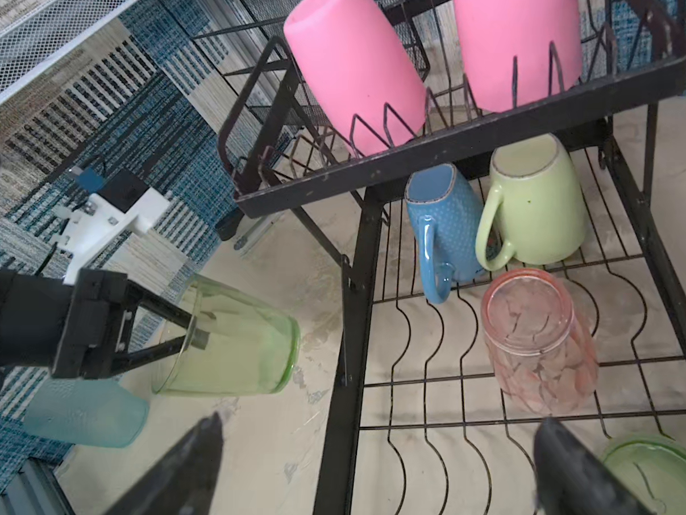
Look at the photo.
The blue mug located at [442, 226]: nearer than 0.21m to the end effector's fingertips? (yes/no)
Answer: No
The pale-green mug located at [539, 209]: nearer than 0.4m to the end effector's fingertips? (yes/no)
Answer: Yes
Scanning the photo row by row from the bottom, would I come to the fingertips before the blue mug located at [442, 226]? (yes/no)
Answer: Yes
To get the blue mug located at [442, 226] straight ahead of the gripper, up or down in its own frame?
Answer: Down
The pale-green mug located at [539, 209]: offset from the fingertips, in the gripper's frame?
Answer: Right by 0.139m, then down by 0.049m, then forward by 0.247m
